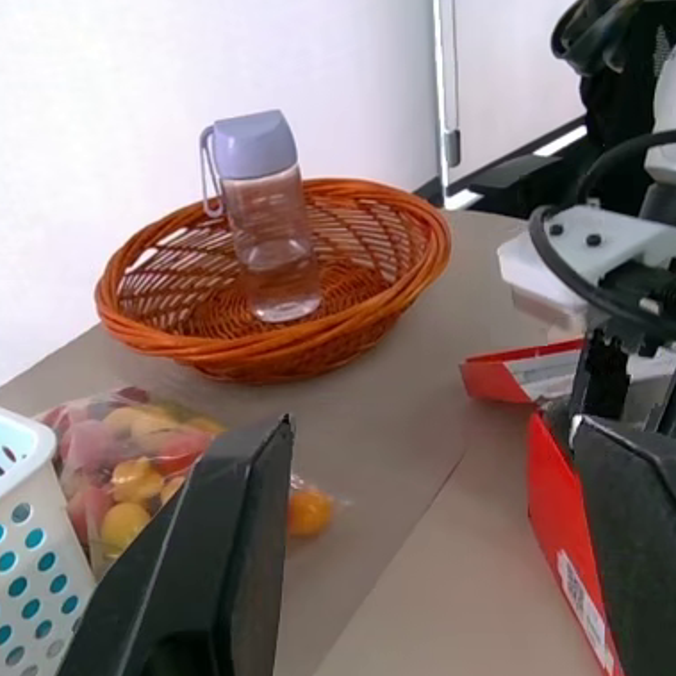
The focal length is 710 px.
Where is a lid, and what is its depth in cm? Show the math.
Location: (255, 145)
Opposite edges: (215, 153), (292, 138)
Apparent size = sqrt((292 - 215)^2 + (153 - 138)^2) = 78 px
Actual size ≈ 4.8 cm
Distance = focal length * actual size / apparent size = 710 * 4.8 / 78 = 43.7 cm
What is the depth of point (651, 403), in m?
0.30
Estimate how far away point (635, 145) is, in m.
0.26
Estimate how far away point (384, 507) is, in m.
0.38
